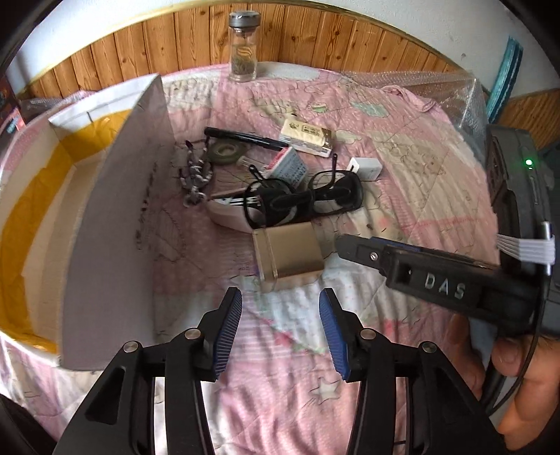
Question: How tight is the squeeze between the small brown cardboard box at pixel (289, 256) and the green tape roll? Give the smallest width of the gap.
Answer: 135 millimetres

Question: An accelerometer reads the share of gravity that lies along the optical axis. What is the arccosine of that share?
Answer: 31°

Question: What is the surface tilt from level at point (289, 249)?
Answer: 4°

